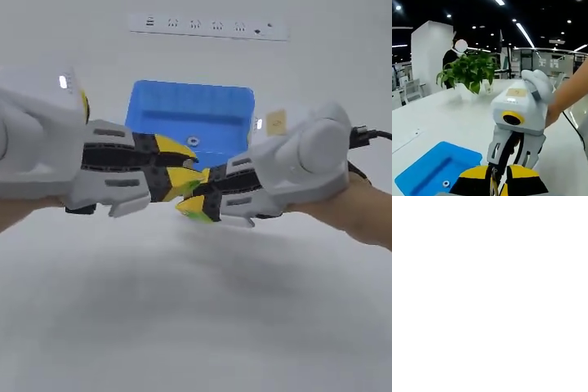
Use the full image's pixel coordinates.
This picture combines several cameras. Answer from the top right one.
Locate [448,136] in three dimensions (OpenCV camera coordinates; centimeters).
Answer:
(-14.8, 13.0, 38.3)

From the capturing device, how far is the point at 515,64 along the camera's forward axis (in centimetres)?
571.4

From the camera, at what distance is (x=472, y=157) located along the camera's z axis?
23.0 cm

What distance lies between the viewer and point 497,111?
146 mm

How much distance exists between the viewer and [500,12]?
3.008m

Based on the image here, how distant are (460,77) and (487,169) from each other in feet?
2.105

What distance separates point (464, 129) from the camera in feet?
1.396

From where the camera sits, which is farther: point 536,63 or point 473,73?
point 536,63

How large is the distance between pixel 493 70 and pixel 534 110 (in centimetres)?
62.7

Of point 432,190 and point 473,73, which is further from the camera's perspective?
point 473,73

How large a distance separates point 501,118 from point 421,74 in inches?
134.50

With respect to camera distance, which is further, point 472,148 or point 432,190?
point 472,148

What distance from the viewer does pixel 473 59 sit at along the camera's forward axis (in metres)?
0.732

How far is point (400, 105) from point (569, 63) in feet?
21.927

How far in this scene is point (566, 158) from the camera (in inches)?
8.95

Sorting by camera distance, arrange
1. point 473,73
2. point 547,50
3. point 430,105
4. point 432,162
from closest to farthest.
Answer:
1. point 432,162
2. point 473,73
3. point 430,105
4. point 547,50

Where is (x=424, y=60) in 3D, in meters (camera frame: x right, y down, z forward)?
(-1.788, -1.068, 2.769)

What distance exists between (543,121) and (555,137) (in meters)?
0.253

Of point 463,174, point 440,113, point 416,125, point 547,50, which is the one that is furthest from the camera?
point 547,50

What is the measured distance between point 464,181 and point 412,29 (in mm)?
4598

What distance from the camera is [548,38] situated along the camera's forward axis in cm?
467.9

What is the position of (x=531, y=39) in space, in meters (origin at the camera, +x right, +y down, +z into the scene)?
(1.949, -2.910, 5.042)

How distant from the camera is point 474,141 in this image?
35.1 cm
